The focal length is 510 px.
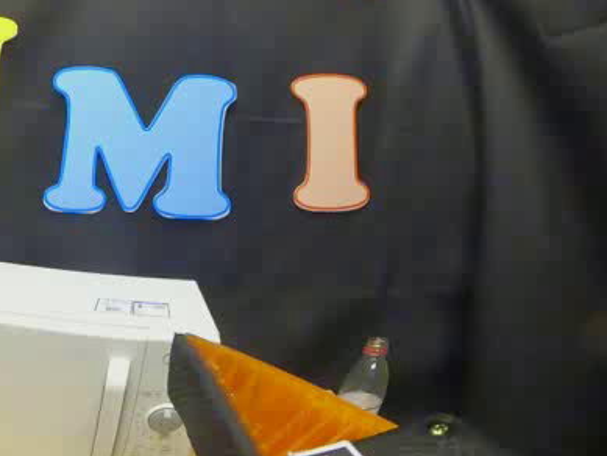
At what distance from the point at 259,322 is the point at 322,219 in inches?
9.48

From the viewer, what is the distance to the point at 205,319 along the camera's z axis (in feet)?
1.87

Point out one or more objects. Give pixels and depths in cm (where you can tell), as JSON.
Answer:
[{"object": "clear bottle", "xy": [365, 375]}, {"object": "white microwave", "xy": [38, 367], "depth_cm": 44.0}]

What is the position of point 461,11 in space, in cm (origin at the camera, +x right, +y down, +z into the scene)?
(42.0, -51.3, 106.7)

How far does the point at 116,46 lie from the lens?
836 millimetres

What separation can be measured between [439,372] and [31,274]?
86.4 cm

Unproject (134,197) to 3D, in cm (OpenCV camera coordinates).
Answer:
(-29.2, -6.0, 85.3)

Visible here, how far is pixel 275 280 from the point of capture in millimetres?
944

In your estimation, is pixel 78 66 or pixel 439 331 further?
pixel 439 331

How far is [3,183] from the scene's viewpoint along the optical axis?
0.77m

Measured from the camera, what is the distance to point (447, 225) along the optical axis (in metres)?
1.06

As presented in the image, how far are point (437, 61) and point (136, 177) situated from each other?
70.4cm

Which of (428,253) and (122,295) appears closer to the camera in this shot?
(122,295)

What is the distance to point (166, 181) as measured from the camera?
87.3 cm

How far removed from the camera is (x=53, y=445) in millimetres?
459

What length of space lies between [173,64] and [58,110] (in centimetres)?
23.7

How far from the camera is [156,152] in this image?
0.86 m

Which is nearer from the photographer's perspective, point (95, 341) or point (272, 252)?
point (95, 341)
